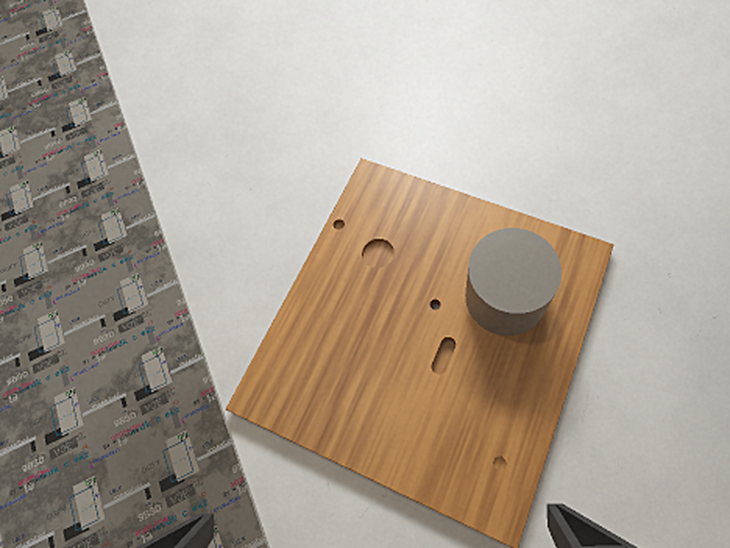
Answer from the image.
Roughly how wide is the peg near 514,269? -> 2.1 inches
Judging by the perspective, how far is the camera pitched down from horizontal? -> 67 deg
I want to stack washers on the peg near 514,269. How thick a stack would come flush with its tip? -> 1.9 inches
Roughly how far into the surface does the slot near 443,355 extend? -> 0.3 inches
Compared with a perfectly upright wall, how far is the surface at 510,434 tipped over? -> 90 deg
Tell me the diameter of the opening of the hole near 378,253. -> 0.9 inches
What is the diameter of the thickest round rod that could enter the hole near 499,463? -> 0.3 inches
